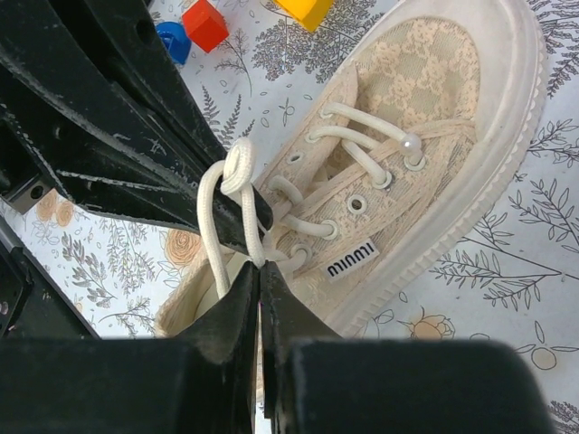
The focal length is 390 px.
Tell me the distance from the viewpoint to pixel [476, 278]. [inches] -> It's 8in away.
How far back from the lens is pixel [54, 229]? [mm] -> 390mm.
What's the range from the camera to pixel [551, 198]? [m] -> Depth: 0.19m.
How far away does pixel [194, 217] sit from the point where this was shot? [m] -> Maybe 0.15m.
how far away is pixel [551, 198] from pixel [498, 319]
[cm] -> Somewhere around 6cm.
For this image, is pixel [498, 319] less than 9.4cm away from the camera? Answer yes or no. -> no
